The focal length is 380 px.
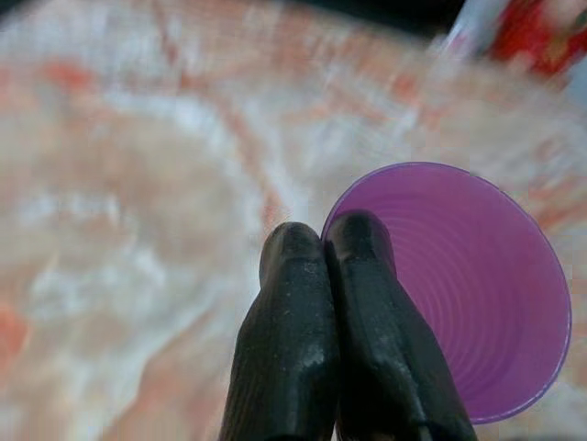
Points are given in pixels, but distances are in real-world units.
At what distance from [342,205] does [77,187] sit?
0.237 metres

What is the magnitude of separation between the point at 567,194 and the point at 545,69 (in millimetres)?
787

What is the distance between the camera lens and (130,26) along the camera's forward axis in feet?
1.555

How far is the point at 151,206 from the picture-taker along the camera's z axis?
10.98 inches

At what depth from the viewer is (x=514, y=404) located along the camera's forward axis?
0.101 metres

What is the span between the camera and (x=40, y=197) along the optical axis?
0.263 metres

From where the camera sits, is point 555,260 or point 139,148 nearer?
point 555,260

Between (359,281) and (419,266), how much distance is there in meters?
0.074

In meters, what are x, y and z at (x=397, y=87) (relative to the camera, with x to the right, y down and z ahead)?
(0.144, -0.185, 0.519)

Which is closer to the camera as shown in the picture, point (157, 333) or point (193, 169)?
point (157, 333)

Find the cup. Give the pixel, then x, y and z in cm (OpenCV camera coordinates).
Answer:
[476,295], at (6.2, 2.6, 12.7)

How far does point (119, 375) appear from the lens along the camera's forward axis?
196 millimetres

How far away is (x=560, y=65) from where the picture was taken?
3.295 ft

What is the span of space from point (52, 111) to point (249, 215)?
0.204 m

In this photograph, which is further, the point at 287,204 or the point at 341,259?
the point at 287,204

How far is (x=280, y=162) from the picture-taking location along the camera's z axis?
1.141 ft

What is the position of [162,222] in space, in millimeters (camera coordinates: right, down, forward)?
(-96, 2, 271)

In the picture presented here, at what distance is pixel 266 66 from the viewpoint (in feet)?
1.551
